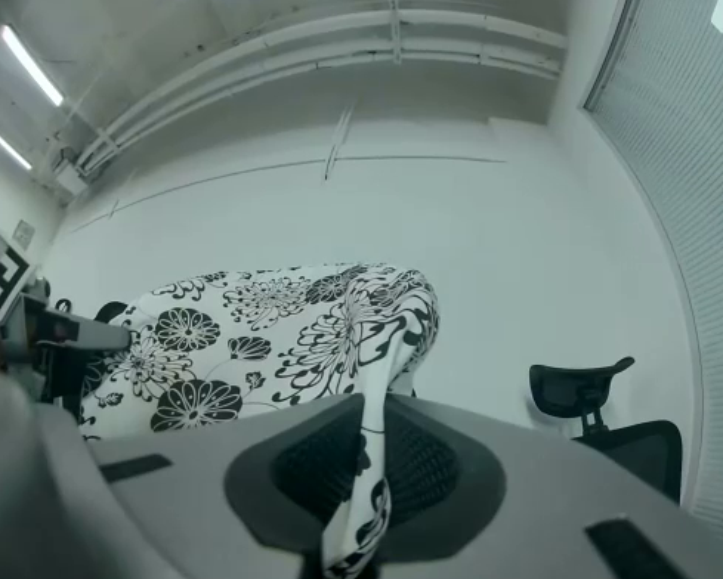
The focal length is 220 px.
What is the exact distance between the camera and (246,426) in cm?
7.0

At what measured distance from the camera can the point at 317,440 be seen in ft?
0.23

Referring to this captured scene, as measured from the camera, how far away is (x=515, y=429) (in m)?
0.06

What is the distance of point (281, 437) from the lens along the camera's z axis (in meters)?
0.07

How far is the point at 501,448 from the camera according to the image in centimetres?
5.4
